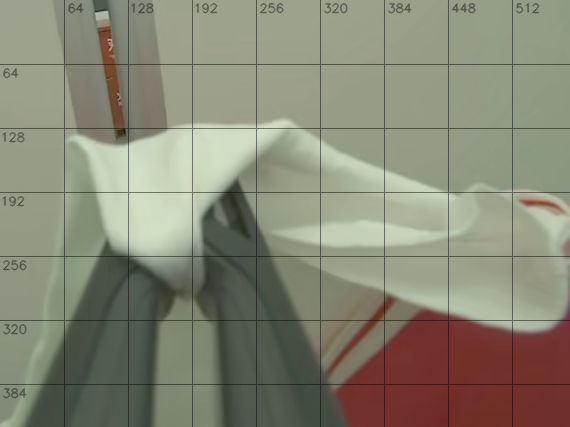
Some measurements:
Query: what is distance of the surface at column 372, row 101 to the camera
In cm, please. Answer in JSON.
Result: {"value_cm": 55.4}
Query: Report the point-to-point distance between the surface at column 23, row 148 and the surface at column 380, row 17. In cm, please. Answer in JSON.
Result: {"value_cm": 35.5}
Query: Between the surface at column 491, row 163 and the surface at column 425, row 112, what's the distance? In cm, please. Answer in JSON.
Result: {"value_cm": 12.3}
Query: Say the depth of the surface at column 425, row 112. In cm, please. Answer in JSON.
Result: {"value_cm": 59.3}
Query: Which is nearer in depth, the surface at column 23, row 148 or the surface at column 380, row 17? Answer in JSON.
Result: {"value": "surface at column 23, row 148"}
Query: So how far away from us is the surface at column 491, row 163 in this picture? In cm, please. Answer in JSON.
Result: {"value_cm": 66.7}
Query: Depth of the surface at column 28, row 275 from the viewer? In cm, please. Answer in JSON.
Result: {"value_cm": 43.2}
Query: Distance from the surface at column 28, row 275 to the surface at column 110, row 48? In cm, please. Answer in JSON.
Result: {"value_cm": 20.5}
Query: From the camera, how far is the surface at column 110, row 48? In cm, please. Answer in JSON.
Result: {"value_cm": 40.7}
